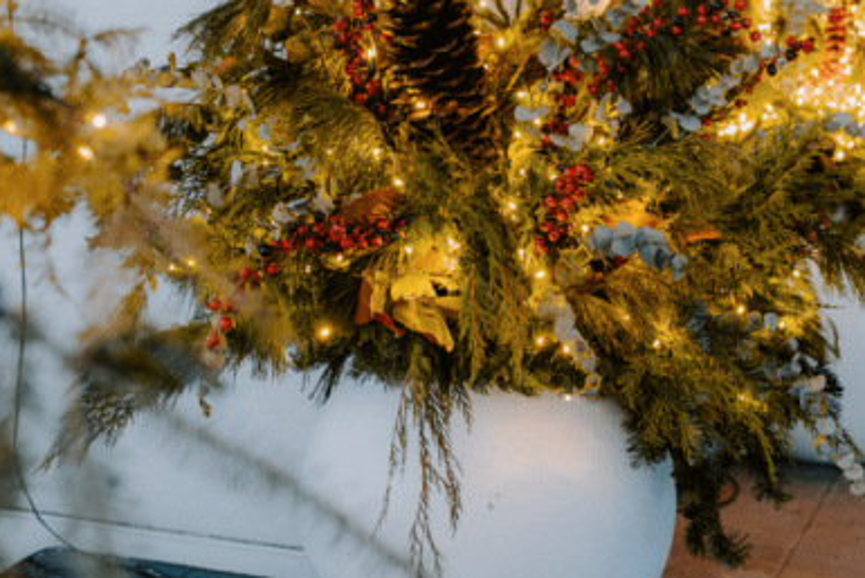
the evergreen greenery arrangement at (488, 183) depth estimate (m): 2.0
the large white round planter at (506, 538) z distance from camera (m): 2.1
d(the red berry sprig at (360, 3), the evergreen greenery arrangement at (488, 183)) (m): 0.3
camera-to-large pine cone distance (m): 1.9
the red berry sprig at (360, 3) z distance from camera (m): 2.0
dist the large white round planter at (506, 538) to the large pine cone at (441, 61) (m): 0.6
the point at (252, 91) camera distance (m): 2.0
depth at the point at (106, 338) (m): 0.9
